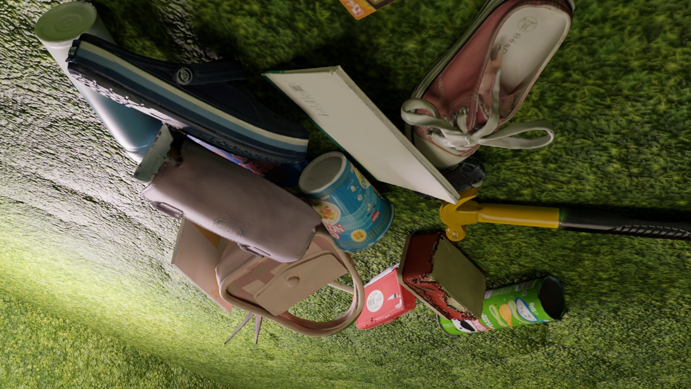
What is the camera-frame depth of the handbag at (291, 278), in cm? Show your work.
Opposite edges: (217, 278), (361, 279)
Physical span across the line of sight ≈ 22.8 cm
Span in pixels = √((361 − 217)² + (279 − 278)²) = 144 px
Focal length ≈ 500 px
Distance = focal length × physical span / span in pixels = 500 × 22.8 / 144 = 79.2 cm
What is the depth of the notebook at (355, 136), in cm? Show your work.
Opposite edges: (310, 68), (453, 203)
Physical span across the line of sight ≈ 21.3 cm
Span in pixels = √((453 − 310)² + (203 − 68)²) = 197 px
Distance = focal length × physical span / span in pixels = 500 × 21.3 / 197 = 54.1 cm
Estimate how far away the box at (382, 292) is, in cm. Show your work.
Opposite edges: (356, 325), (414, 295)
Physical span across the line of sight ≈ 12.2 cm
Span in pixels = √((414 − 356)² + (325 − 295)²) = 65 px
Distance = focal length × physical span / span in pixels = 500 × 12.2 / 65 = 93.8 cm
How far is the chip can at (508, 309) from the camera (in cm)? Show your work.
Opposite edges: (437, 319), (564, 296)
Physical span across the line of sight ≈ 22.2 cm
Span in pixels = √((564 − 437)² + (319 − 296)²) = 129 px
Distance = focal length × physical span / span in pixels = 500 × 22.2 / 129 = 86.0 cm
